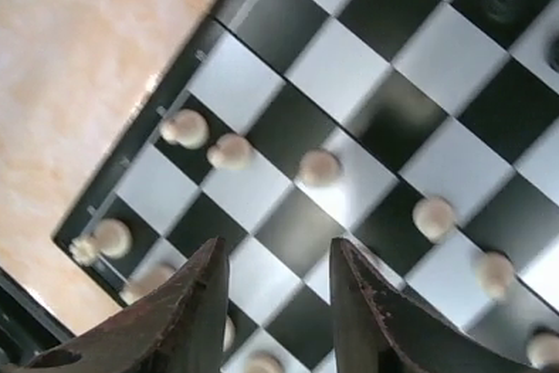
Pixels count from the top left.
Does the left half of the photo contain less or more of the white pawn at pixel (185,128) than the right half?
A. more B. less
A
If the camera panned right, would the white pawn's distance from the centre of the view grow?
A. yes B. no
A
